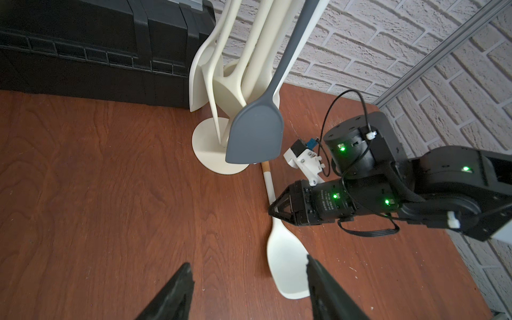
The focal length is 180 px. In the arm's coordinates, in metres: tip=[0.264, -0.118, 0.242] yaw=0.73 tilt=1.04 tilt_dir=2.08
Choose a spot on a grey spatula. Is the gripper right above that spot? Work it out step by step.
Grey spatula: pixel (255, 140)
Spot straight below the gripper: (199, 274)
Error right in the picture ≈ 0.040 m
Error up in the picture ≈ 0.159 m
Picture right, in the arm's axes = (cos(yaw), sin(yaw)) = (cos(0.73), sin(0.73)) = (0.745, 0.667)
Picture up, in the arm's axes = (-sin(yaw), cos(yaw)) = (-0.667, 0.745)
Move = error right * picture right + error up * picture up = 0.040 * (0.745, 0.667) + 0.159 * (-0.667, 0.745) = (-0.076, 0.145) m
Goal = tip + move = (0.264, -0.118) + (-0.076, 0.145) = (0.188, 0.027) m
Length of the move = sqrt((-0.076)^2 + 0.145^2) = 0.164 m
Lined up (within 0.02 m)? 0.164 >= 0.02, so no
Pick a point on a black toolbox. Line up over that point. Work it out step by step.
Black toolbox: pixel (114, 50)
Spot straight below the gripper: (199, 274)
Error right in the picture ≈ -0.179 m
Error up in the picture ≈ 0.271 m
Picture right, in the arm's axes = (cos(yaw), sin(yaw)) = (cos(0.73), sin(0.73)) = (0.745, 0.667)
Picture up, in the arm's axes = (-sin(yaw), cos(yaw)) = (-0.667, 0.745)
Move = error right * picture right + error up * picture up = -0.179 * (0.745, 0.667) + 0.271 * (-0.667, 0.745) = (-0.314, 0.083) m
Goal = tip + move = (0.264, -0.118) + (-0.314, 0.083) = (-0.050, -0.035) m
Length of the move = sqrt((-0.314)^2 + 0.083^2) = 0.325 m
Lined up before the move (within 0.02 m)? 0.325 >= 0.02, so no
